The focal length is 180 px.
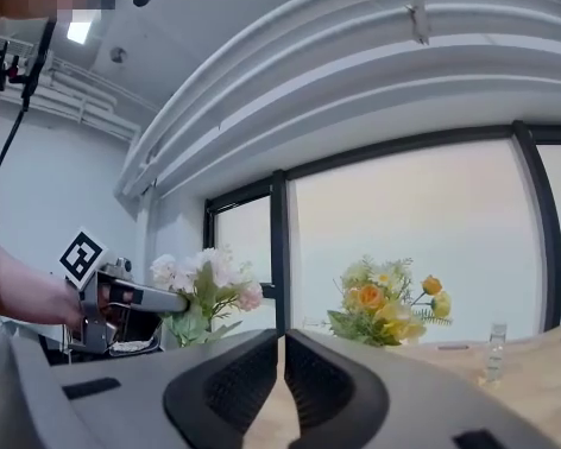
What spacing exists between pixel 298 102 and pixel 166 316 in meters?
1.205

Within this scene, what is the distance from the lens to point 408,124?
804 mm

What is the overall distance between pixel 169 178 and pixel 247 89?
1362 millimetres

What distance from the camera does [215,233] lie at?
1725 millimetres

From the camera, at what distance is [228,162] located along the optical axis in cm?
132.9

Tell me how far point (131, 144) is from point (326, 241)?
2489mm

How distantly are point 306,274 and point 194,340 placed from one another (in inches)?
40.65

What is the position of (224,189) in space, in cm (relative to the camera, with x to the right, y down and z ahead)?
(-52.9, -33.6, 164.8)

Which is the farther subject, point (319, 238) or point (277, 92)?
point (319, 238)

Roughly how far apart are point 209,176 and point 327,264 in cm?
116.5

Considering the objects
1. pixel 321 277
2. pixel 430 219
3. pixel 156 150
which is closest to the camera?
pixel 430 219

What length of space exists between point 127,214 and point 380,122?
273.8 centimetres

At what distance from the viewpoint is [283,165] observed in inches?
51.03

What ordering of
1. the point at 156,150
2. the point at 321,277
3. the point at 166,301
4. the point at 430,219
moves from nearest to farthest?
the point at 166,301 → the point at 430,219 → the point at 321,277 → the point at 156,150

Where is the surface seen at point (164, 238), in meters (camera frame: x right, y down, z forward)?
(-1.299, 0.130, 1.801)

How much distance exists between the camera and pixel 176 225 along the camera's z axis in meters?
1.662

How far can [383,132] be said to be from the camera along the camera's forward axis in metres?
0.903

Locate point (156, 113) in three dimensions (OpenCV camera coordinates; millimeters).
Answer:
(-1682, -1576, 2008)

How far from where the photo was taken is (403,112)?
2.387ft

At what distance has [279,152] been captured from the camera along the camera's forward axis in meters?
1.130

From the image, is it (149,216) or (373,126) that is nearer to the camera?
(373,126)

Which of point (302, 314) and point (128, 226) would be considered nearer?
point (302, 314)

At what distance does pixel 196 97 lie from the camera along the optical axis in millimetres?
884
